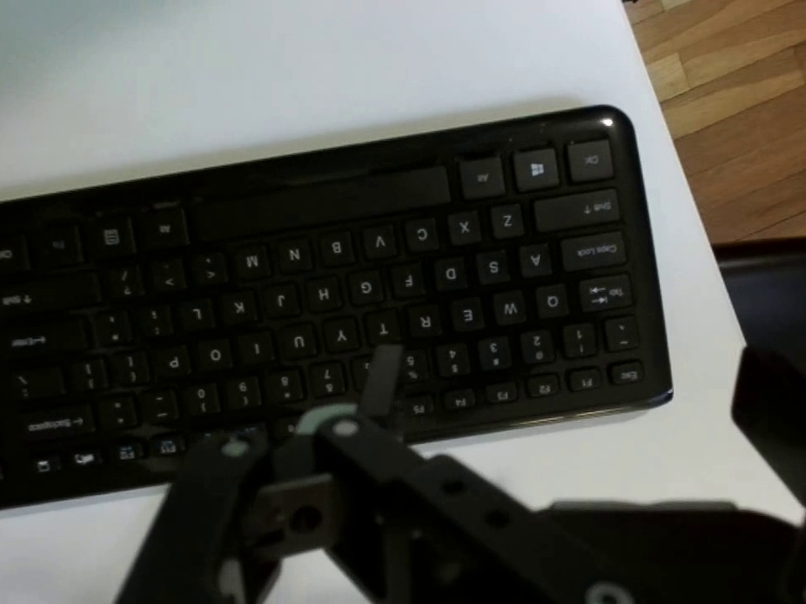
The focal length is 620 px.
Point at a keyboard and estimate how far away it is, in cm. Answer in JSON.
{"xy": [149, 313], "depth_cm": 27.3}
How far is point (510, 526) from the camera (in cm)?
8.3
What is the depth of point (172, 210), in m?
0.270
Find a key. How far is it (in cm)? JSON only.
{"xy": [48, 424], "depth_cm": 27.7}
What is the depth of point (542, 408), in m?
0.278
